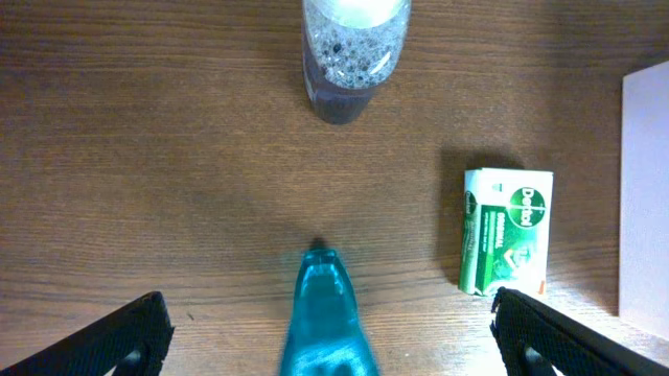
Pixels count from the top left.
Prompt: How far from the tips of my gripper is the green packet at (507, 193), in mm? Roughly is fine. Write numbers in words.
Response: one hundred seventy-seven millimetres

